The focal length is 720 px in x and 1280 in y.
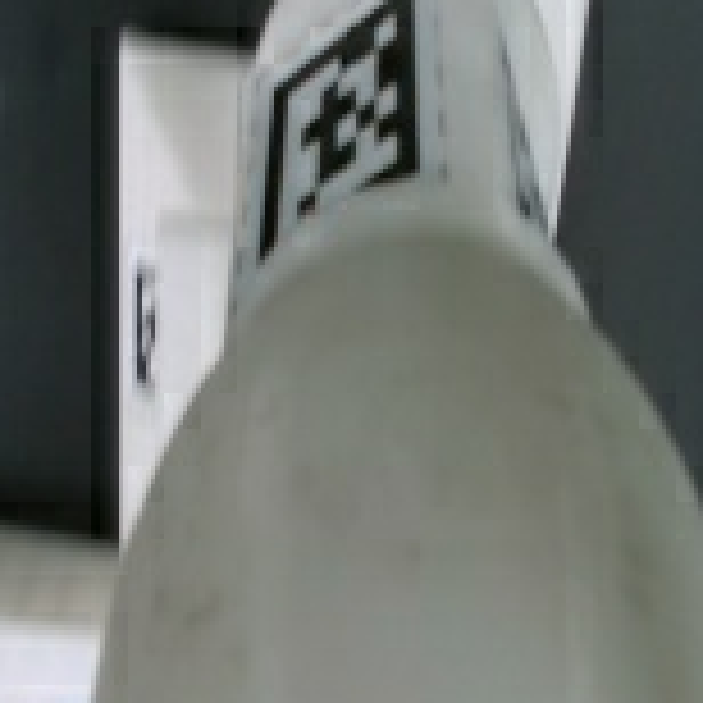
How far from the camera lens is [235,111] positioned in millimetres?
180

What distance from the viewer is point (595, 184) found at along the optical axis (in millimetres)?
213

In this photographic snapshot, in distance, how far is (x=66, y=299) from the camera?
200 mm

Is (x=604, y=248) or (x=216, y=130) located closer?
(x=216, y=130)

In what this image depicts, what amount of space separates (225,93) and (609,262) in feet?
0.386

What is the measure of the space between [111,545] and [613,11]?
0.168 metres

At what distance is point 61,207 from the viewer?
0.195m

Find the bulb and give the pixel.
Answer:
(385,477)

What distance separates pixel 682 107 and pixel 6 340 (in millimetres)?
196

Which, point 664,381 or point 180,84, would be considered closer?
point 180,84

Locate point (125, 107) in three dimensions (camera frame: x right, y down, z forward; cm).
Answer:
(-5.7, -3.4, 18.2)

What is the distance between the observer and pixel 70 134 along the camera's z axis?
0.630 ft

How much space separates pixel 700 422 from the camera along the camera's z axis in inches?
9.21

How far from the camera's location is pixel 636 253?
0.219 meters

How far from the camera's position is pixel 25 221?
0.639 ft

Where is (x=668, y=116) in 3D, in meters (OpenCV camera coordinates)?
(0.093, -0.039, 0.212)

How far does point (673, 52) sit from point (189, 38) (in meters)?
0.136

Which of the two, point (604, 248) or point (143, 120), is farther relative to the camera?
point (604, 248)
